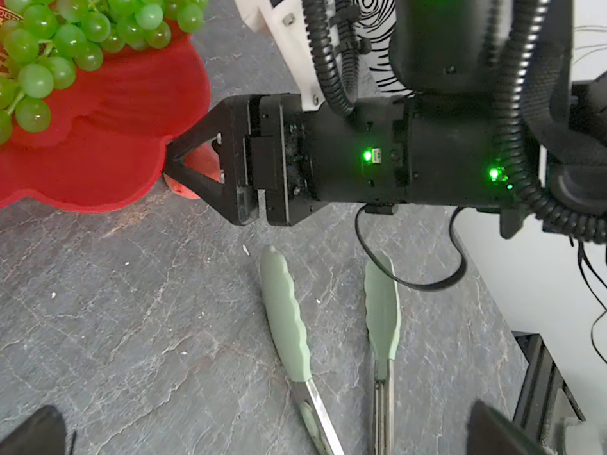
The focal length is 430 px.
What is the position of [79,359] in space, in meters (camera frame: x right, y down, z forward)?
(-0.127, 0.069, 0.242)

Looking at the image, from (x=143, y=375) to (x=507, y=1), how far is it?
0.260 m

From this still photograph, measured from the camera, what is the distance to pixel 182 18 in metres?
0.283

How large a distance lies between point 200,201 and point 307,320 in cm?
12.9

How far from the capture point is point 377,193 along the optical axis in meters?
0.232

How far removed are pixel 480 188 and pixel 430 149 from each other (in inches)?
1.11

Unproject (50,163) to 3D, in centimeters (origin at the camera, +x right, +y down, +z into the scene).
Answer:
(-14.9, -3.5, 24.0)

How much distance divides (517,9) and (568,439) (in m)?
0.589

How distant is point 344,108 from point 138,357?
0.186m

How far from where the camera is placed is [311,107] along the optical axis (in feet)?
0.767

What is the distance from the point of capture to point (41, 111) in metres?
0.235

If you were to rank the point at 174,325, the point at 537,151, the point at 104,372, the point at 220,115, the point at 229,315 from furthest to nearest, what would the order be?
1. the point at 229,315
2. the point at 174,325
3. the point at 104,372
4. the point at 220,115
5. the point at 537,151

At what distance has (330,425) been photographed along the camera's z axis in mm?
325

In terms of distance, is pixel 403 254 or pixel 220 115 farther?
pixel 403 254

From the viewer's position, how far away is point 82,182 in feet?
0.758

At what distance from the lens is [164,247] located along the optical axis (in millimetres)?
297

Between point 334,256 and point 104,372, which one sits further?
point 334,256

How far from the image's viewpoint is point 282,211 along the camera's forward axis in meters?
0.226

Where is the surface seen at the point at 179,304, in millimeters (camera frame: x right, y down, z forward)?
(-85, 48, 293)

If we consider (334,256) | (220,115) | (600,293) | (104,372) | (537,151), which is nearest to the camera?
(537,151)

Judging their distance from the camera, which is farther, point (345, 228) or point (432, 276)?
point (432, 276)

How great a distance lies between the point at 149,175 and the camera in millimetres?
245

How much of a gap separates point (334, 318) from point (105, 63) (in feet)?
0.889
